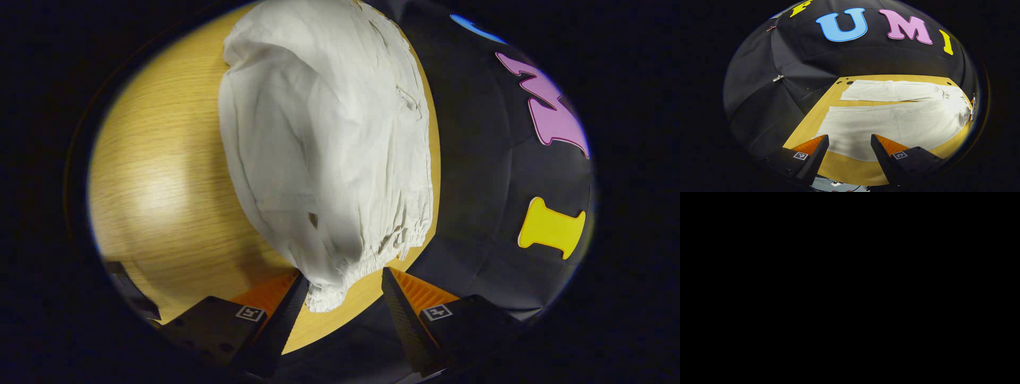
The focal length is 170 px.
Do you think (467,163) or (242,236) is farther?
(467,163)

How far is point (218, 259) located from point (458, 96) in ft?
2.080

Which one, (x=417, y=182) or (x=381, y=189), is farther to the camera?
(x=417, y=182)

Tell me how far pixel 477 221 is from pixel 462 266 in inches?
7.60

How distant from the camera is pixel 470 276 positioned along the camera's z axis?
15.68 inches

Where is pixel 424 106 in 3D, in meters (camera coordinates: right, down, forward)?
(0.181, -0.218, 0.288)

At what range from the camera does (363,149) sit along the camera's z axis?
153mm

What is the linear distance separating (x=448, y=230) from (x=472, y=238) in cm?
9.9

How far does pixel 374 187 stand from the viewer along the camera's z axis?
173 millimetres

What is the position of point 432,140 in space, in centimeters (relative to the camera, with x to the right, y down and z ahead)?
(23.8, -16.6, 37.6)

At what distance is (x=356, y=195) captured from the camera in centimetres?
15.2

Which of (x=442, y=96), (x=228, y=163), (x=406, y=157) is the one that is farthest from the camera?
(x=442, y=96)

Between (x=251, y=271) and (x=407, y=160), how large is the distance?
0.237m

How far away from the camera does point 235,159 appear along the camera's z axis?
8.6 cm

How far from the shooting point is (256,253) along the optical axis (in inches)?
4.02

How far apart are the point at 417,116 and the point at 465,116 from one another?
0.873 ft

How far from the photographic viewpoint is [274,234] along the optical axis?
4.23 inches

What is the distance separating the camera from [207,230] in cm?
7.8

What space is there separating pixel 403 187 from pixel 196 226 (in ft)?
0.768

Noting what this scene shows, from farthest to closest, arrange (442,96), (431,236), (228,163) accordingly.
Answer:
(431,236)
(442,96)
(228,163)

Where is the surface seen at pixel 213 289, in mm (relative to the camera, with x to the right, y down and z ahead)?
(-89, 73, 76)

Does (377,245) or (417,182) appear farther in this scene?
(417,182)

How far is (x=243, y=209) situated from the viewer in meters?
0.095
